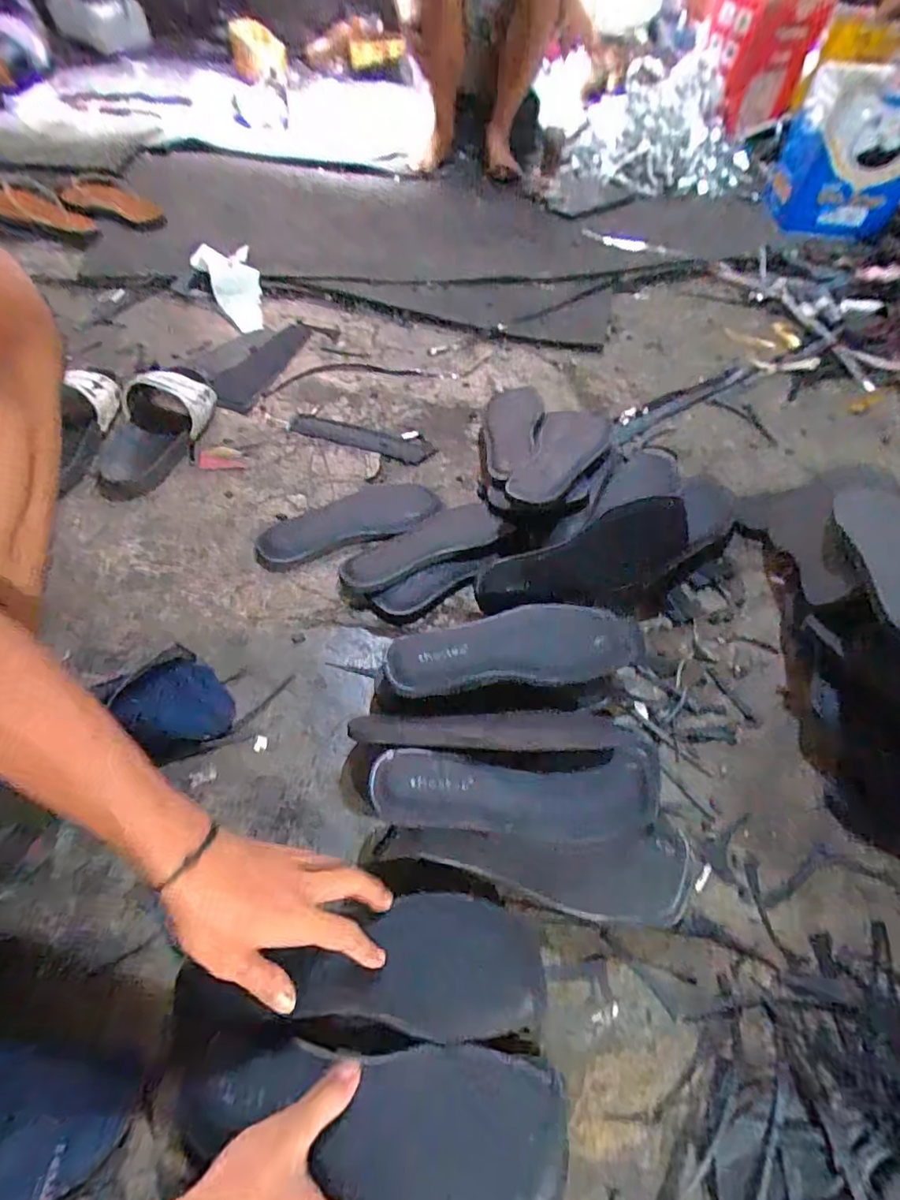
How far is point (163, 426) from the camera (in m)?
0.747
